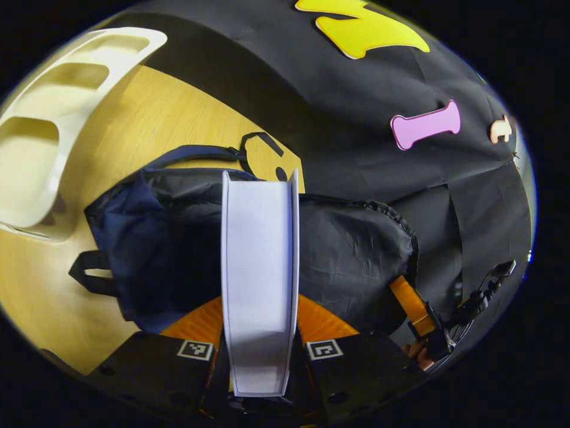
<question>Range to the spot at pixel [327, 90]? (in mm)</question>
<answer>323 mm</answer>
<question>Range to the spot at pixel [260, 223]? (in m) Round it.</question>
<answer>0.10 m</answer>
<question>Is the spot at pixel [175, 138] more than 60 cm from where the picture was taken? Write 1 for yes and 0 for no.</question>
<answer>0</answer>
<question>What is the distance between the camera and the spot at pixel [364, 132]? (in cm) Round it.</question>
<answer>46 cm</answer>
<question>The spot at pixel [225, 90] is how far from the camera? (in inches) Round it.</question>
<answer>13 in</answer>
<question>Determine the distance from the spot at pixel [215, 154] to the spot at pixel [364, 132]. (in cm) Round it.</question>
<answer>42 cm</answer>
